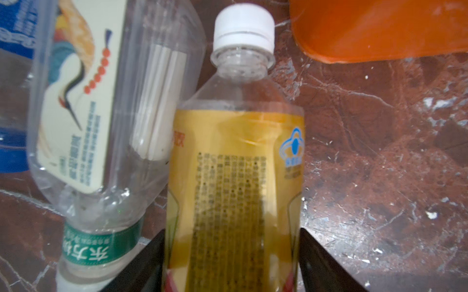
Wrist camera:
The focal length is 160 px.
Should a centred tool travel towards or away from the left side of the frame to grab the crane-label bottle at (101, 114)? Towards.
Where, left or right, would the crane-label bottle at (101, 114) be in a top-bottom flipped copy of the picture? Left.
